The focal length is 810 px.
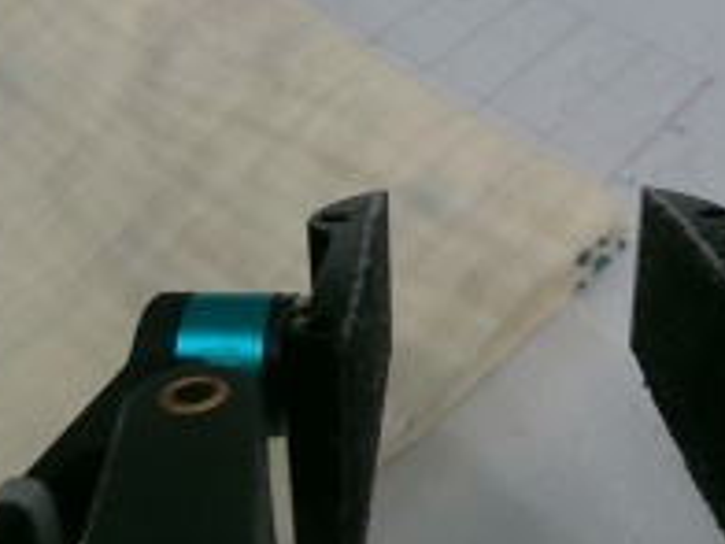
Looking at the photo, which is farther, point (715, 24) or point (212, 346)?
point (715, 24)

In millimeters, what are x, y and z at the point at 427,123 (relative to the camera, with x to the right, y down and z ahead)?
(16, -37, 197)

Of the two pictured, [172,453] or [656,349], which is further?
[656,349]

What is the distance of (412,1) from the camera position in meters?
0.23

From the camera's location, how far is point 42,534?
0.07 metres

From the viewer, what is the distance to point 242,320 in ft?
0.26

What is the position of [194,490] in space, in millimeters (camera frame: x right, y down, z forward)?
(-12, 15, 59)

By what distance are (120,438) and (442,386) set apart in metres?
0.10

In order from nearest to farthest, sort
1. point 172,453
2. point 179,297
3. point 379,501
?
1. point 172,453
2. point 179,297
3. point 379,501

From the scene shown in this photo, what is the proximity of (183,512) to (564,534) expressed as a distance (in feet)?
0.31

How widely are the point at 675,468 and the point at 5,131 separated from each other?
17.1cm

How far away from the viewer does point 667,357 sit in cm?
9.3

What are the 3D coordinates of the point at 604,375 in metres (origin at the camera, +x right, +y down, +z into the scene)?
(0.047, 0.020, 0.152)

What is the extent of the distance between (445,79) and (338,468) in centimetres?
14.8

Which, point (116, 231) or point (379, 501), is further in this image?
point (116, 231)

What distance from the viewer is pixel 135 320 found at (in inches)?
6.60

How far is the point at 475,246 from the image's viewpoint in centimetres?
17.3

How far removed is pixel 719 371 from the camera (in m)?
0.08

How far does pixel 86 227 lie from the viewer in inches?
7.22

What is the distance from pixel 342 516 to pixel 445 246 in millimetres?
102

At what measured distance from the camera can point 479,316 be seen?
0.532 feet

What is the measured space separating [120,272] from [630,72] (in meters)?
0.14

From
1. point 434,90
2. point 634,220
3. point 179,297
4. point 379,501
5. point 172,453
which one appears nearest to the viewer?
point 172,453
